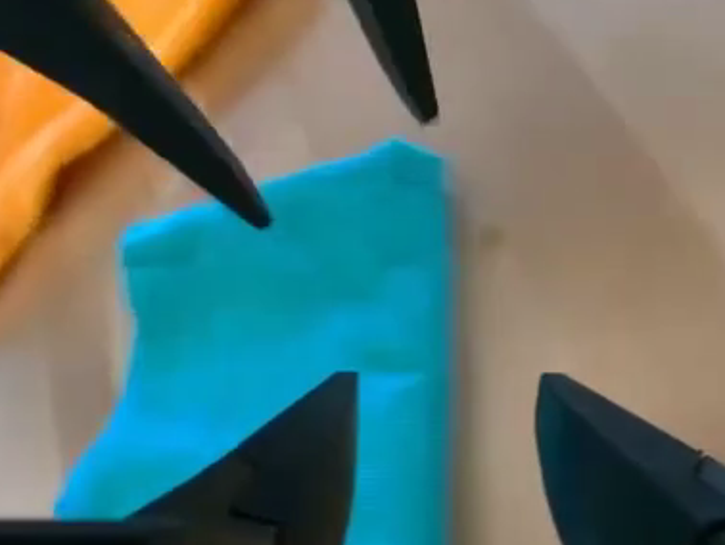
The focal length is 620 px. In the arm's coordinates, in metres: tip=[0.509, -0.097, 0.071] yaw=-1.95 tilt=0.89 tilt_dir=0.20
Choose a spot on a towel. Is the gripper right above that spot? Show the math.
Towel: at (296, 327)
Where the gripper would land: (584, 443)
Gap right in the picture ≈ -0.099 m
Gap up in the picture ≈ 0.048 m
Picture right, in the arm's axes = (cos(yaw), sin(yaw)) = (cos(-1.95), sin(-1.95)) = (-0.370, -0.929)
Picture up, in the arm's axes = (-sin(yaw), cos(yaw)) = (0.929, -0.370)
Move = gap right · picture right + gap up · picture up = -0.099 · (-0.370, -0.929) + 0.048 · (0.929, -0.370) = (0.081, 0.074) m
New position = tip + move = (0.509, -0.097) + (0.081, 0.074) = (0.590, -0.023) m
Distance to move = √(0.081² + 0.074²) = 0.110 m
Lined up (within 0.02 m)? 0.110 ≥ 0.02, so no
